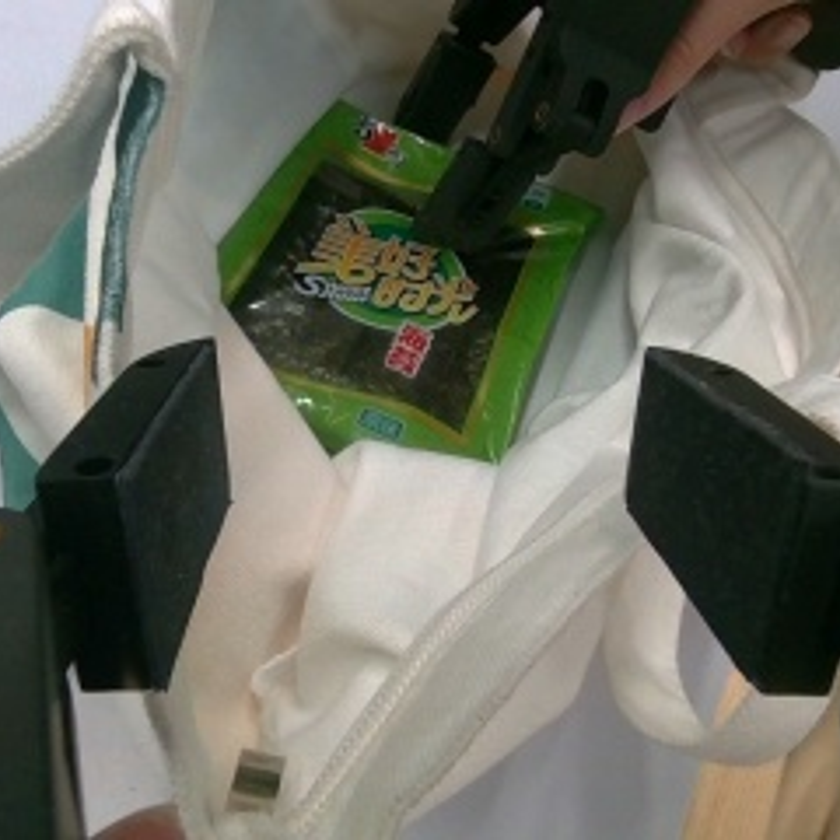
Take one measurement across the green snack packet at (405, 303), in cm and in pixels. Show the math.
Actual span ≈ 10.5 cm
Edge pixels: (230, 232), (538, 358)
Span in pixels = √((538 - 230)² + (358 - 232)²) = 333 px
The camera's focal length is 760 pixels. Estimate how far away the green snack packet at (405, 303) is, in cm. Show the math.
Distance from the camera = focal length · actual span / span in pixels = 760 · 10.5 / 333 = 24.0 cm
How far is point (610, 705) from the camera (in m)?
0.216
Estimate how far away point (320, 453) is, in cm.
19.7
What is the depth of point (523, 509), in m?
0.177
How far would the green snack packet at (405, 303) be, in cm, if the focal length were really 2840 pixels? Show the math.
Distance from the camera = focal length · actual span / span in pixels = 2840 · 10.5 / 333 = 89.5 cm
